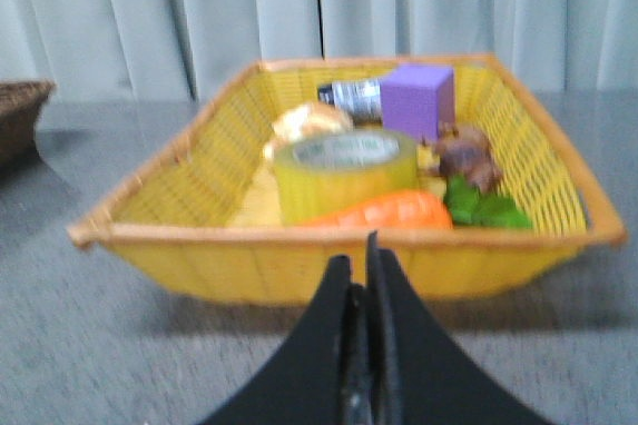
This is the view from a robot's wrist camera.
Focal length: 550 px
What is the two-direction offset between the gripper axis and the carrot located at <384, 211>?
1.6 centimeters to the right, then 9.1 centimeters down
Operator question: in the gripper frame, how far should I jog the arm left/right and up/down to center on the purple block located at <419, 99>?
5.9 centimeters to the right, then 7.5 centimeters down
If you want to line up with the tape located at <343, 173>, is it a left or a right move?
left
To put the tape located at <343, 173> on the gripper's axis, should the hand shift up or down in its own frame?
down
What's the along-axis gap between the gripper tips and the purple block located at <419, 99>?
42.0 centimeters
